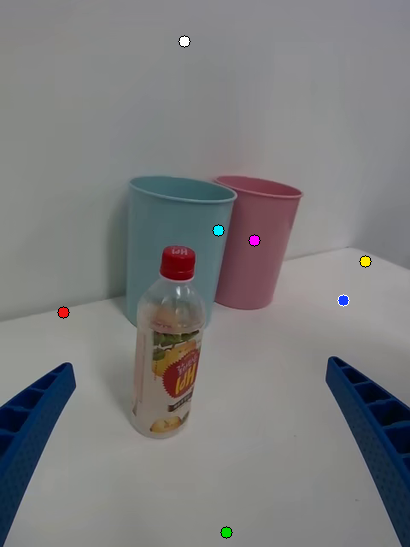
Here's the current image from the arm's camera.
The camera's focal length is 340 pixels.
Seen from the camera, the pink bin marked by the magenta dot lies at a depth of 57.8cm.
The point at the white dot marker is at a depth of 50.6cm.
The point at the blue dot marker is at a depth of 73.1cm.
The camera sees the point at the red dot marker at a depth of 55.4cm.
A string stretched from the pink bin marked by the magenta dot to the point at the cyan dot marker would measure 11.7cm.
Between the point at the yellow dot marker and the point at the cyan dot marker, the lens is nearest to the point at the cyan dot marker.
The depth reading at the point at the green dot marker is 28.0cm.
